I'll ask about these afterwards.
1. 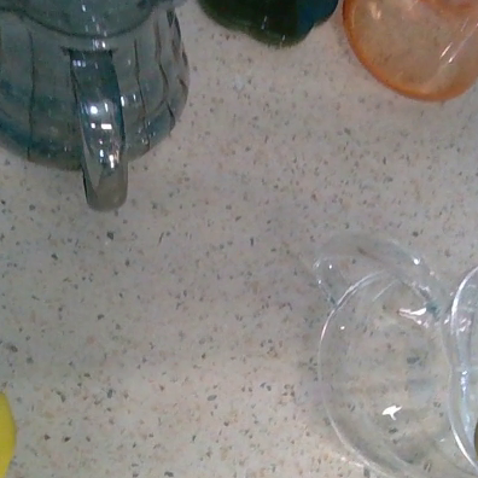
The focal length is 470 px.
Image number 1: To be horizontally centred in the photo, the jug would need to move right.
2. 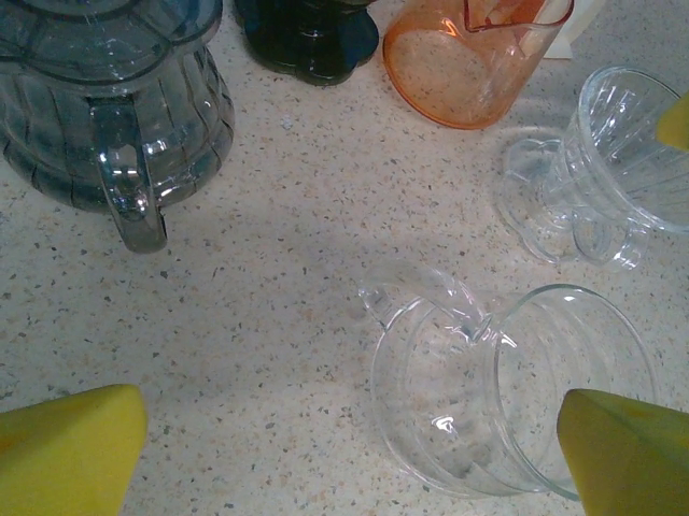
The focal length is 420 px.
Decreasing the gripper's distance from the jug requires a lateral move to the left.
